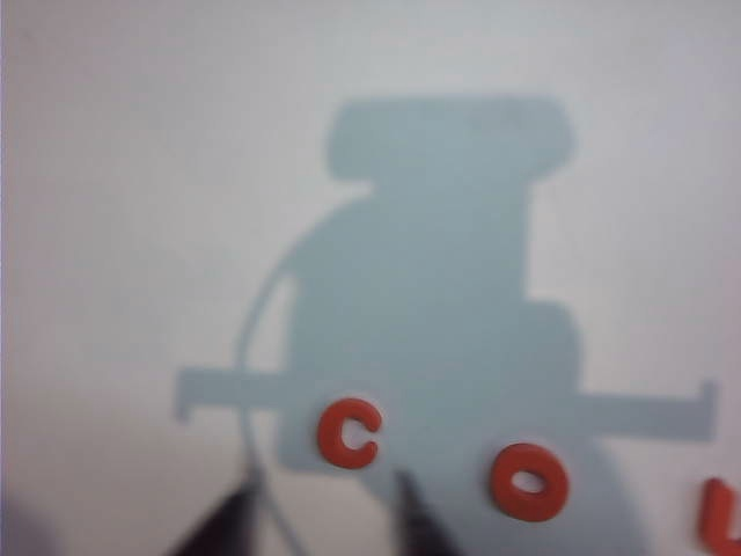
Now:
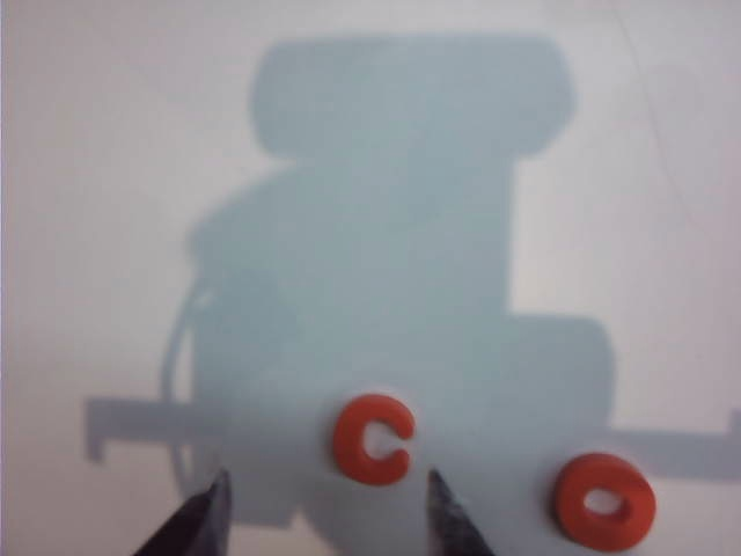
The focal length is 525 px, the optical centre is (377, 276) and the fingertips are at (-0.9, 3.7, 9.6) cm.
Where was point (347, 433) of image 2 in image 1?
[328, 428]
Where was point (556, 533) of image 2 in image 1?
[492, 507]
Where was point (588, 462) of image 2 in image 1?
[517, 451]
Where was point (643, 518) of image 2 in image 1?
[559, 495]
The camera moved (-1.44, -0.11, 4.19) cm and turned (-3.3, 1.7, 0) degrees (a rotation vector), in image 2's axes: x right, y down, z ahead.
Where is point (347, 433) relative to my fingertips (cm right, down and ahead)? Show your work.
Match in image 1: (328, 428)
Lens distortion: small
Corrected for the turn = (328, 428) rotated by (3.3, -1.7, 0) degrees = (313, 396)
Shift in y = 396 - 433 = -37 px
Pixels from centre = 396 - 276 = 120 px
Depth = (focal length × move down - pixels from centre × move ahead) / shift = (525 × (-0.11) - 120 × 4.19) / (-37) = (-57.75 - 502.8) / (-37) = -560.55 / (-37) = 15.1 cm
Right of the camera = (x - centre x) × depth / focal length = (347 - 377) × 15.1 / 525 = -0.9 cm
Down from the camera = (y - centre y) × depth / focal length = (433 - 276) × 15.1 / 525 = 4.5 cm
From the fingertips = (right, down, depth) - fingertips = (-0.9, 4.5, 15.1) - (-0.9, 3.7, 9.6) = (0.0, 0.8, 5.5) cm
If I closed now, would that point be between the fingertips? no
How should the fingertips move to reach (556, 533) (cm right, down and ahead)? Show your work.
Match in image 1: (492, 507)
Lens distortion: small
Corrected for the turn = (492, 507) rotated by (3.3, -1.7, 0) degrees = (473, 471)
Shift in x = 473 - 556 = -83 px
Pixels from centre = 473 - 377 = 96 px
Depth = (focal length × move right - pixels from centre × move ahead) / shift = (525 × (-1.44) - 96 × 4.19) / (-83) = (-756 - 402.24) / (-83) = -1158.24 / (-83) = 14.0 cm
Right of the camera = (x - centre x) × depth / focal length = (556 - 377) × 14.0 / 525 = 4.8 cm
Down from the camera = (y - centre y) × depth / focal length = (533 - 276) × 14.0 / 525 = 6.9 cm
From the fingertips = (right, down, depth) - fingertips = (4.8, 6.9, 14.0) - (-0.9, 3.7, 9.6) = (5.7, 3.2, 4.4) cm
If I closed now, would that point be between the fingertips? no
